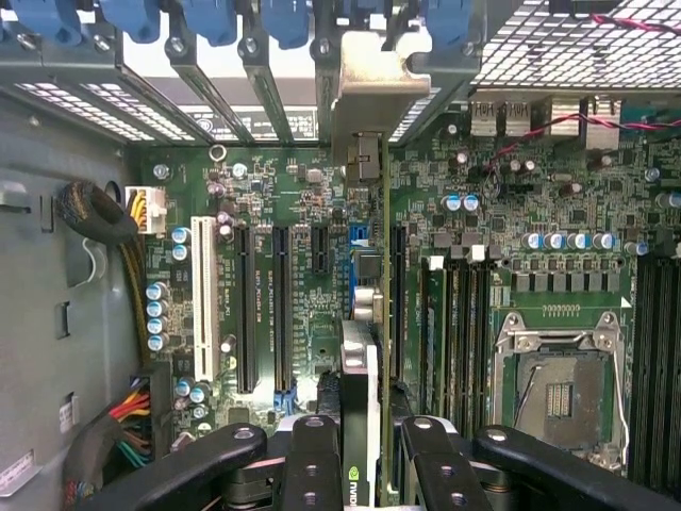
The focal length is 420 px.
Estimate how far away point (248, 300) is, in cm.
22.9
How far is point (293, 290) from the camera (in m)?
0.23
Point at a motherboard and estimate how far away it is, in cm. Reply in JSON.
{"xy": [514, 250], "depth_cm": 23.3}
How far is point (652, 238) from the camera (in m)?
0.23
